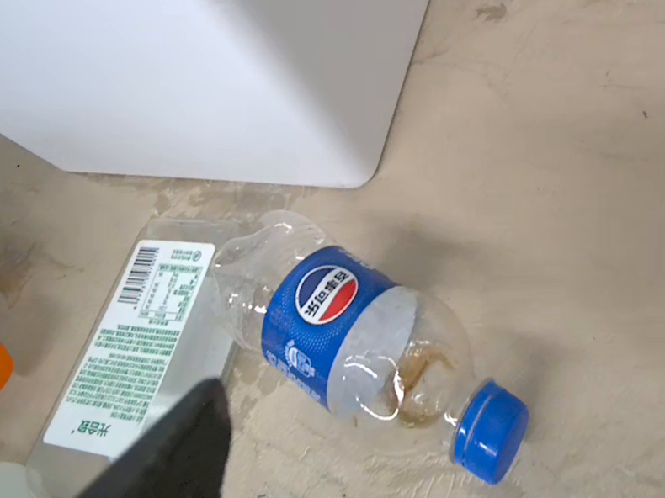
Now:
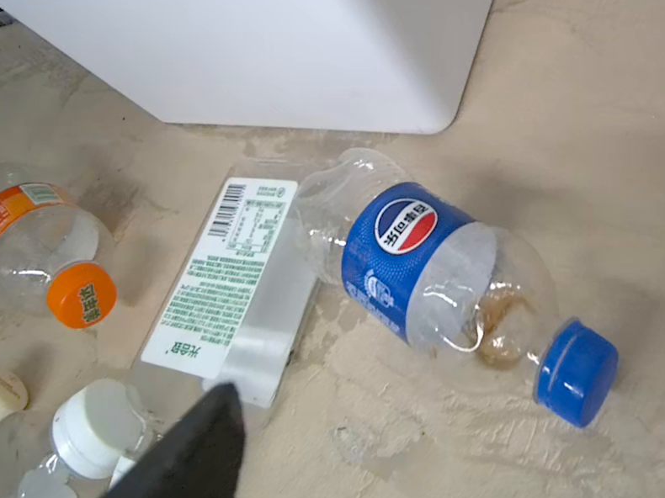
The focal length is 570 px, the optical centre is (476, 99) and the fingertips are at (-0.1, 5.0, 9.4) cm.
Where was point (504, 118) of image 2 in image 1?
[424, 171]
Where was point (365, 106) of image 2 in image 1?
[284, 162]
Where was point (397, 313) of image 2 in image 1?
[318, 382]
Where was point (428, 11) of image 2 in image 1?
[345, 71]
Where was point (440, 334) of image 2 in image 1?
[360, 403]
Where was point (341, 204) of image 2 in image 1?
[261, 271]
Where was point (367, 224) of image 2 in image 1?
[288, 293]
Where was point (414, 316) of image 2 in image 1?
[335, 386]
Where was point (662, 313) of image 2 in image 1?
[569, 363]
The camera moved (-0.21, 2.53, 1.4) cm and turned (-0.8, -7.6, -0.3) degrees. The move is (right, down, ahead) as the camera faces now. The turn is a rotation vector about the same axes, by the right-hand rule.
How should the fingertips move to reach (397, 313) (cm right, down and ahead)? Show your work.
Match in image 1: (318, 382)
Lens distortion: small, but non-square pixels can throw off triangulation
Depth ≈ 22.8 cm
Right of the camera ≈ -3.1 cm
Down from the camera ≈ 8.0 cm
Offset = (right, down, depth) - fingertips = (-3.1, 8.0, 22.8) - (-0.1, 5.0, 9.4) = (-3.0, 3.0, 13.4) cm
Between the fingers? no
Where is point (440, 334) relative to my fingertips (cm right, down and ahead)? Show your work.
Match in image 1: (360, 403)
Lens distortion: small, but non-square pixels can throw off triangulation
Depth ≈ 22.0 cm
Right of the camera ≈ -1.4 cm
Down from the camera ≈ 8.5 cm
Offset = (right, down, depth) - fingertips = (-1.4, 8.5, 22.0) - (-0.1, 5.0, 9.4) = (-1.3, 3.5, 12.6) cm
Between the fingers? no
